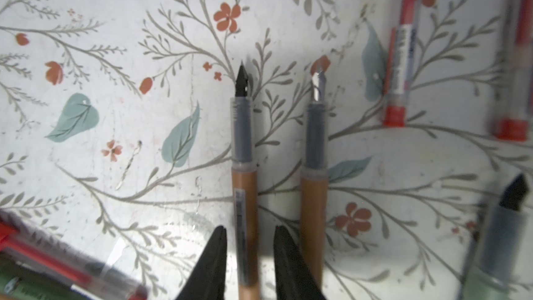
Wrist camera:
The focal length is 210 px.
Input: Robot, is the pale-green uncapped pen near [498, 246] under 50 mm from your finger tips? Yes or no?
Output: No
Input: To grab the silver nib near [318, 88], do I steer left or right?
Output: Right
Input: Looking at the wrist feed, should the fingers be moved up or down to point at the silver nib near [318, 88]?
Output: Up
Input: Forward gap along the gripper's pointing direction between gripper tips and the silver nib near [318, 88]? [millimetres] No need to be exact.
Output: ~28 mm
